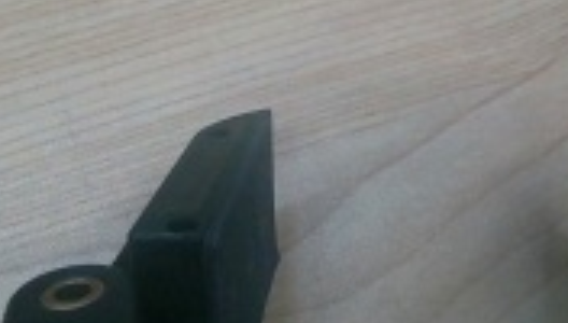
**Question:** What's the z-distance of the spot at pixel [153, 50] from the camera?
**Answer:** 13.2 cm.

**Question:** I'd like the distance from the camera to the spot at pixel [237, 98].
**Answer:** 12.6 cm.

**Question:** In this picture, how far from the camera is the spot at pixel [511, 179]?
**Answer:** 11.3 cm.

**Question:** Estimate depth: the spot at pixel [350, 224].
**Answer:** 11.2 cm.

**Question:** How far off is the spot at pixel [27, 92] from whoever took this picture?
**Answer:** 13.0 cm.

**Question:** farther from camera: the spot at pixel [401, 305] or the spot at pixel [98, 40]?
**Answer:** The spot at pixel [98, 40].

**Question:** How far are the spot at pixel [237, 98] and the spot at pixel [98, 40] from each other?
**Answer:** 3.0 cm.

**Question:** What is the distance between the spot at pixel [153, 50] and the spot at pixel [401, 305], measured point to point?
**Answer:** 6.5 cm.

